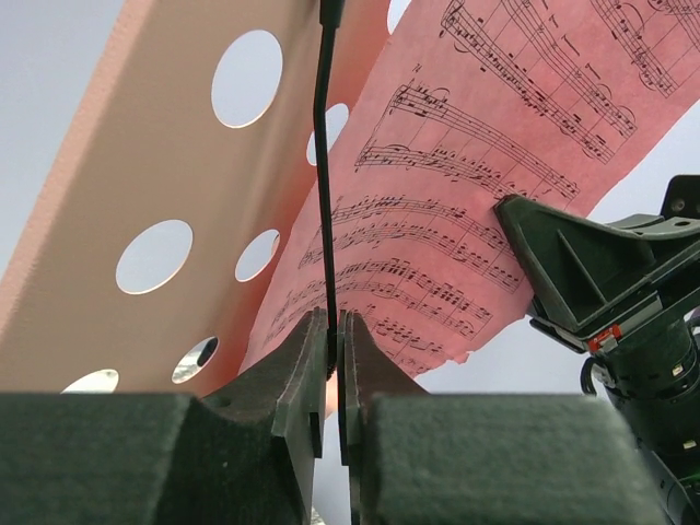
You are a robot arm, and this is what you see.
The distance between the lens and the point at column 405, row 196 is 21 centimetres.
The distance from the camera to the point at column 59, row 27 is 46 centimetres.
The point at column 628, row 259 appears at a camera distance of 25 centimetres.
